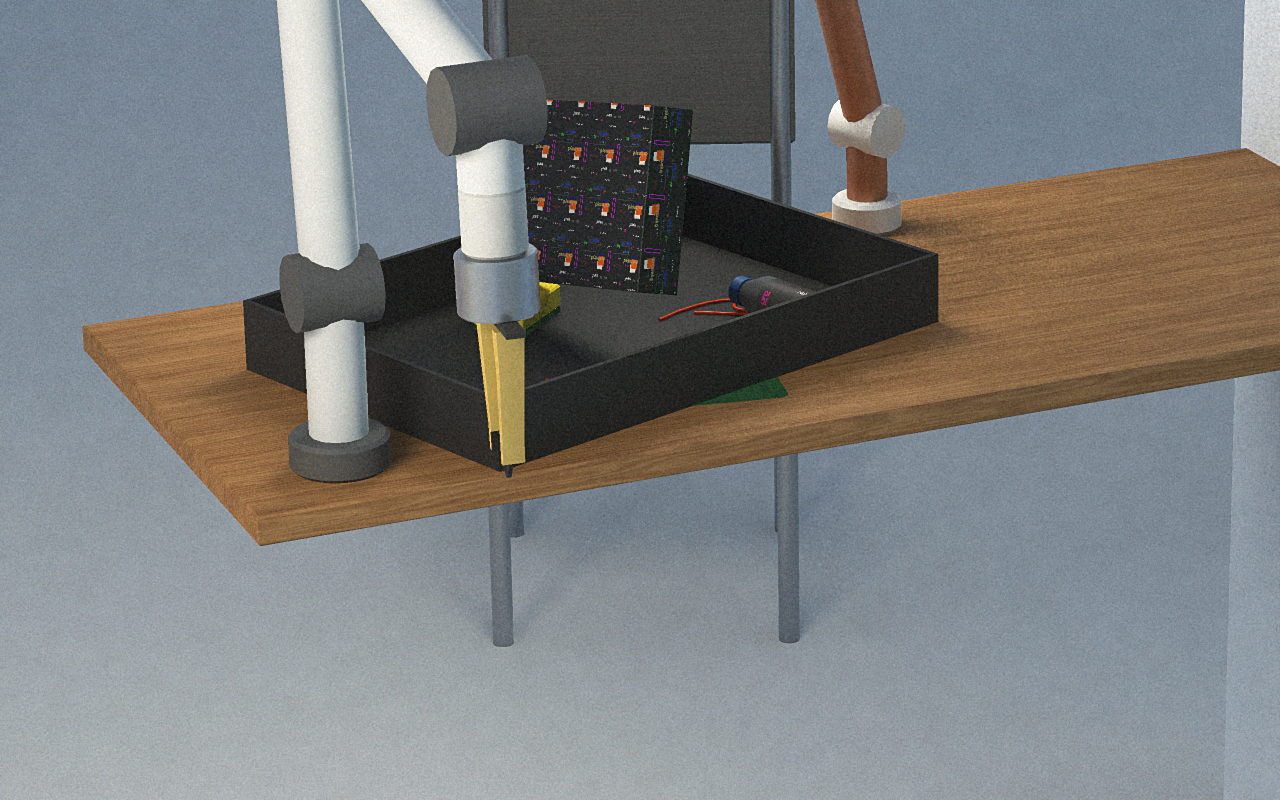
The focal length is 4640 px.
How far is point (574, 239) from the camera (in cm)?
474.7
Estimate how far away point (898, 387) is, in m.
4.662
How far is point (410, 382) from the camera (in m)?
4.541
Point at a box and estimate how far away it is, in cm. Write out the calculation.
Position in the image: (609, 195)
Endpoints: (594, 287), (610, 103)
Size in the image = √((610 − 594)² + (287 − 103)²) = 185 px
Real size ≈ 18.8 cm
Distance = focal length × real size / size in the image = 4640 × 18.8 / 185 = 471.5 cm
